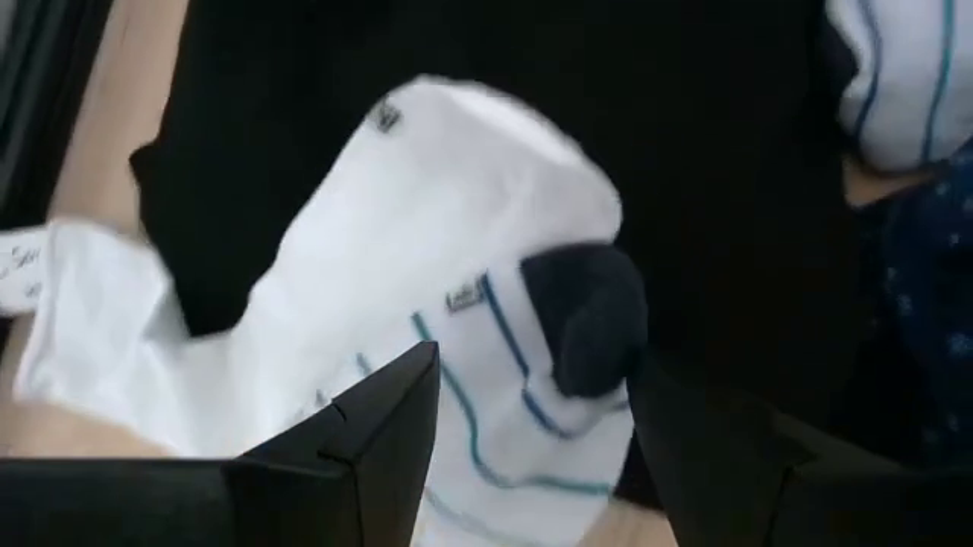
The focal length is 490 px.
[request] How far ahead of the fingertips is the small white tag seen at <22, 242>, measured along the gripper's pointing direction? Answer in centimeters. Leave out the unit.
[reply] 12.1
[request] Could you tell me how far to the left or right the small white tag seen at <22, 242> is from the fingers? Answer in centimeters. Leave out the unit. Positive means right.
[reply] -22.9
